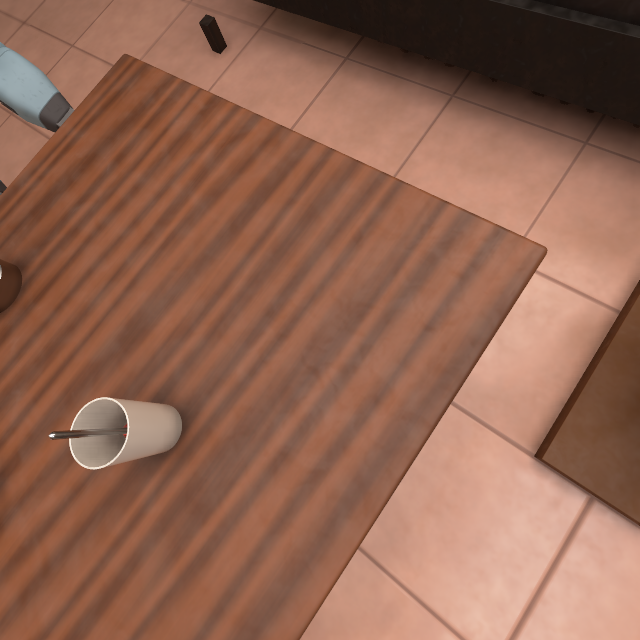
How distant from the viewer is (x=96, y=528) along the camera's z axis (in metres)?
0.46

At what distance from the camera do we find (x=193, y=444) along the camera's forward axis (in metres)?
0.47

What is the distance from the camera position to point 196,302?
0.52 m

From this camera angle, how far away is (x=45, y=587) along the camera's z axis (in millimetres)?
455

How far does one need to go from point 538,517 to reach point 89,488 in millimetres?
1162

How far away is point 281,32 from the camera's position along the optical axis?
174.3cm

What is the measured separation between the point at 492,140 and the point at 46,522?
170.9 centimetres

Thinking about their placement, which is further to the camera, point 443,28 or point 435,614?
point 443,28

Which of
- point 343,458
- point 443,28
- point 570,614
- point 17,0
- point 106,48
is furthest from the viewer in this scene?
point 17,0

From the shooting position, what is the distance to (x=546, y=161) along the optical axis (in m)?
1.29

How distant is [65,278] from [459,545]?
1.23 meters

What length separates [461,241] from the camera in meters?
0.47

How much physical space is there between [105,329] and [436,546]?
1.09 meters

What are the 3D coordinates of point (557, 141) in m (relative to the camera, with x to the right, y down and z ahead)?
(0.909, -0.683, 1.301)

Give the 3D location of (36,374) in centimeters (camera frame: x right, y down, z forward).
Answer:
(-45.6, 8.8, 54.7)

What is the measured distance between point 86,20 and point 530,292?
2.94 m

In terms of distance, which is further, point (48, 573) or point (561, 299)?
point (561, 299)

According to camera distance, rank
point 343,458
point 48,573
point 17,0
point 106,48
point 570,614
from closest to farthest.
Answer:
point 343,458
point 48,573
point 570,614
point 106,48
point 17,0

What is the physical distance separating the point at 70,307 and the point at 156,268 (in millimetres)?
164

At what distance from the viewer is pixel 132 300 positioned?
0.55 meters

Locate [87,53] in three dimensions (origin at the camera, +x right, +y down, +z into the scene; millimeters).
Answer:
(-1376, -1578, 2012)

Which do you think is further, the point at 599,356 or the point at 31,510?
the point at 599,356

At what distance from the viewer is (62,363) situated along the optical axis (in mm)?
542
